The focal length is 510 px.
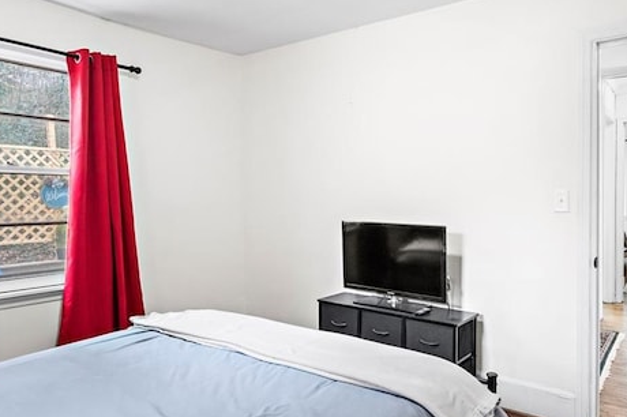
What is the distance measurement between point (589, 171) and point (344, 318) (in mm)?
1713

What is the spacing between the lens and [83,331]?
123 inches

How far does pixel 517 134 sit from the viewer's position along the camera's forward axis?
2.94 m

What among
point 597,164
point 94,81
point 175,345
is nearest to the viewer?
point 175,345

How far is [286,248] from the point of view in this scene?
416 centimetres

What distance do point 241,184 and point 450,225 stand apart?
1941mm

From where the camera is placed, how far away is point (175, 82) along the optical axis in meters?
3.91

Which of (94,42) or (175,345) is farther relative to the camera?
(94,42)

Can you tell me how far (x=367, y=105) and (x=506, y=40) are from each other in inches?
40.5

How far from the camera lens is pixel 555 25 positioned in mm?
2803

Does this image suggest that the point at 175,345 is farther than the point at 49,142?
No

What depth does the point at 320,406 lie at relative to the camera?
1.56 metres

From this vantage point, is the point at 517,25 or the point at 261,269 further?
the point at 261,269

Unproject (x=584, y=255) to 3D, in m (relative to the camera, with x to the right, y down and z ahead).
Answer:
(1.48, 0.26, 2.71)

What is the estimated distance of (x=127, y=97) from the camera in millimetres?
3589

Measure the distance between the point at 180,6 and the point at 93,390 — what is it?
238 cm

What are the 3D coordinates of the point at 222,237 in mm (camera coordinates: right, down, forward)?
(-756, 247, 4271)

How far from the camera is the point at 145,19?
11.3 feet

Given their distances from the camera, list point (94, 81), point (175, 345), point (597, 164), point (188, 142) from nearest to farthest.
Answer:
1. point (175, 345)
2. point (597, 164)
3. point (94, 81)
4. point (188, 142)

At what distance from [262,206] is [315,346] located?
93.6 inches

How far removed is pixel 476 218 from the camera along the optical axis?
313 centimetres

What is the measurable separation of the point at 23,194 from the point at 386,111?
2.37m

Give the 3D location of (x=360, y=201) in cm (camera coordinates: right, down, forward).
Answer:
(35, -5, 371)
